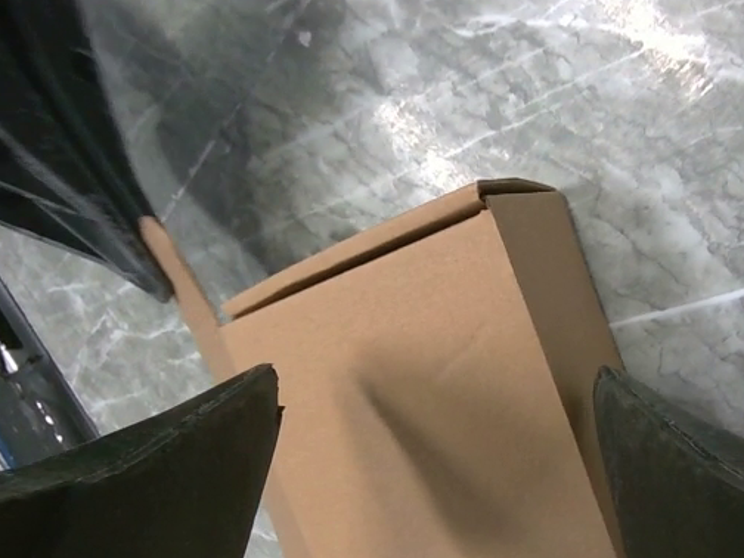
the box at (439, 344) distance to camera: 15.1 cm
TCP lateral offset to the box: right: 0.1 cm
